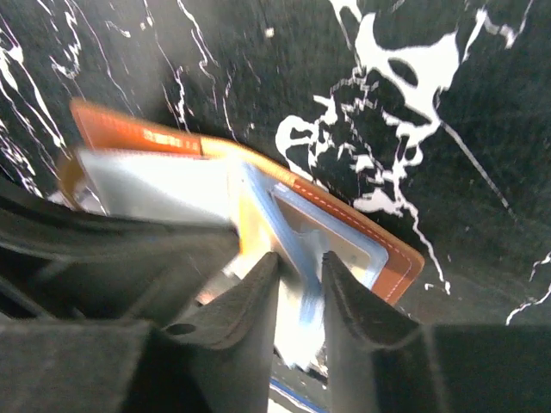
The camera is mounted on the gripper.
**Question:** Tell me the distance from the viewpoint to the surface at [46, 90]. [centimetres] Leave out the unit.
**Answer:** 23.1

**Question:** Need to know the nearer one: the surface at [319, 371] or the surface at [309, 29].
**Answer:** surface at [309, 29]

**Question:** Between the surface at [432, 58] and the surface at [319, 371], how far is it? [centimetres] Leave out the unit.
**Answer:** 24.5

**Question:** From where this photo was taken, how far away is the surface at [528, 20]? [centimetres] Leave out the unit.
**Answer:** 7.4

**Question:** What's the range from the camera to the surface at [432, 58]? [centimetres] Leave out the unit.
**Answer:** 9.1

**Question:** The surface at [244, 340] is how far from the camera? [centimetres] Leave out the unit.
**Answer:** 7.1

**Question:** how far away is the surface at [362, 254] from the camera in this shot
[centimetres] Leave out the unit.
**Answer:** 14.2

